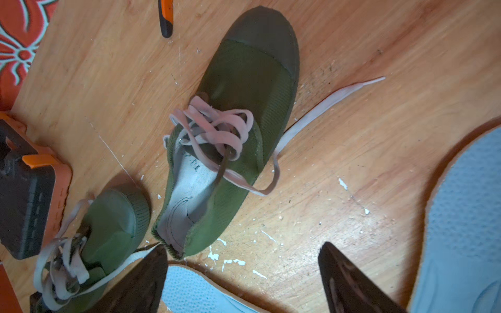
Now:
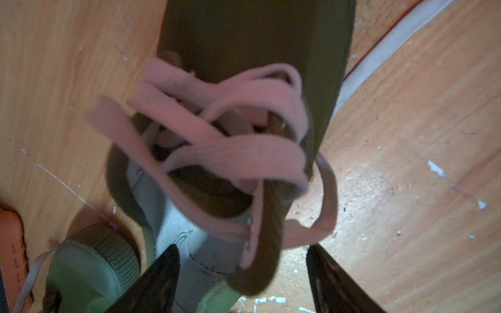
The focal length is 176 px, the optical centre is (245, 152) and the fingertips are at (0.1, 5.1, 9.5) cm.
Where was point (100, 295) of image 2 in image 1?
[122, 229]
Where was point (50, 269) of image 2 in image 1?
[90, 208]
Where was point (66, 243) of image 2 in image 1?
[108, 190]
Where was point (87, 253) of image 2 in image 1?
[121, 198]
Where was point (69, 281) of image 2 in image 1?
[102, 217]
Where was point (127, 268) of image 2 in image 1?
[143, 217]
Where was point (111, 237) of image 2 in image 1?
[137, 193]
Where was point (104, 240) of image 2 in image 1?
[133, 194]
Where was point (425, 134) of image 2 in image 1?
[338, 162]
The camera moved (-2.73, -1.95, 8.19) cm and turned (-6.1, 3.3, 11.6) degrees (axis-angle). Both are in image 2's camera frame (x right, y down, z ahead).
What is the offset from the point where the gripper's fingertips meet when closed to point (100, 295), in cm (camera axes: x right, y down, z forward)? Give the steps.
Same point in image 1: (122, 229)
Lens distortion: small
Corrected for the turn = (122, 229) rotated by (6.1, -3.3, -11.6) degrees = (129, 234)
Parallax in y = 234 − 295 = -61 px
Pixels from centre = 234 − 152 = 82 px
Depth = (focal length × move down − pixels from centre × move ahead) / parallax = (176 × (-1.95) − 82 × 8.19) / (-61) = (-343.2 − 671.58) / (-61) = -1014.78 / (-61) = 16.6 cm
Right of the camera ≈ -13.7 cm
Down from the camera ≈ 12.6 cm
From the fingertips = (right, down, depth) − fingertips = (-13.7, 12.6, 16.6) − (0.1, 5.1, 9.5) = (-13.8, 7.5, 7.1) cm
Between the fingers? no
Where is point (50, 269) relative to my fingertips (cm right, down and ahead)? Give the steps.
Same point in image 1: (90, 208)
Lens distortion: small
Corrected for the turn = (90, 208) rotated by (6.1, -3.3, -11.6) degrees = (91, 221)
Parallax in y = 221 − 269 = -48 px
Pixels from centre = 221 − 152 = 69 px
Depth = (focal length × move down − pixels from centre × move ahead) / parallax = (176 × (-1.95) − 69 × 8.19) / (-48) = (-343.2 − 565.11) / (-48) = -908.31 / (-48) = 18.9 cm
Right of the camera ≈ -20.9 cm
Down from the camera ≈ 11.7 cm
From the fingertips = (right, down, depth) − fingertips = (-20.9, 11.7, 18.9) − (0.1, 5.1, 9.5) = (-21.0, 6.6, 9.4) cm
Between the fingers? no
